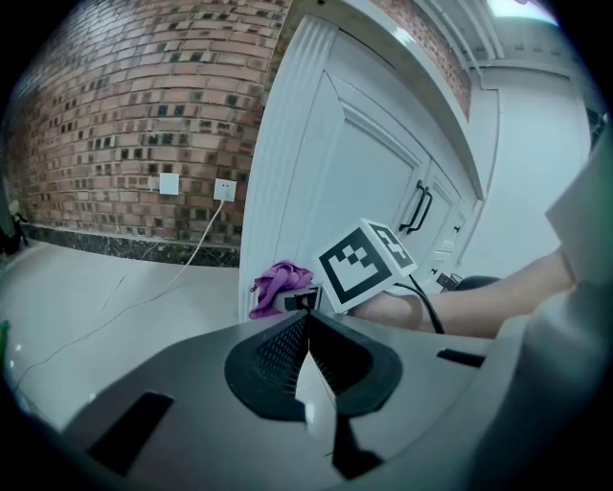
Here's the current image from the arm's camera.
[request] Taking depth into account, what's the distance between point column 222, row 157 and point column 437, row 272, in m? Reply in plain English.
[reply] The 3D distance between point column 222, row 157 and point column 437, row 272 comes to 1.119 m.
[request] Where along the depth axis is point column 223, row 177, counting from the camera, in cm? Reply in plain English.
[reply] From the lens, point column 223, row 177 is about 50.5 cm away.
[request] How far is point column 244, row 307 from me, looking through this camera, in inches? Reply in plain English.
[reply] Measured from the camera, point column 244, row 307 is 9.8 in away.
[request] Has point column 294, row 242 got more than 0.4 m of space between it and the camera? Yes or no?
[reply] no
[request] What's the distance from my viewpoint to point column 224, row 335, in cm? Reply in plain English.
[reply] From the viewpoint of this photo, point column 224, row 335 is 6.4 cm away.
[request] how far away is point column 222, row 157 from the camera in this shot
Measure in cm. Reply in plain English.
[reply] Point column 222, row 157 lies at roughly 46.7 cm from the camera.
